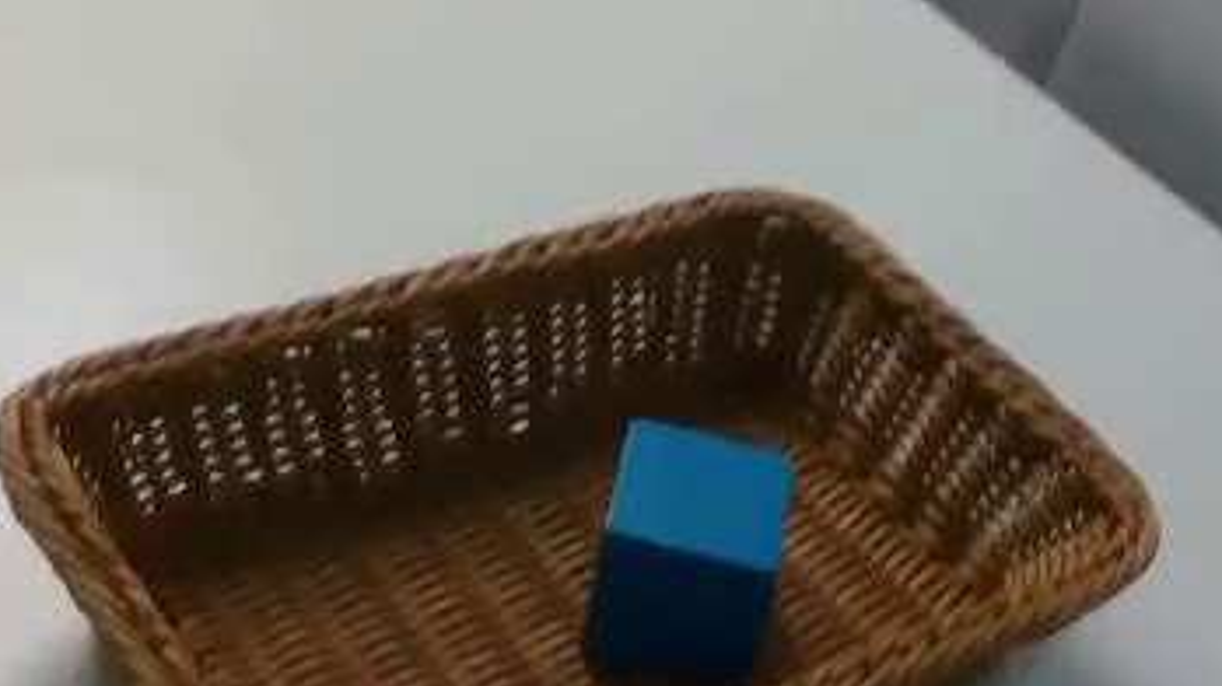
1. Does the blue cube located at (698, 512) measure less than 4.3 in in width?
yes
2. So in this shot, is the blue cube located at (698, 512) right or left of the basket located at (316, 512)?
right
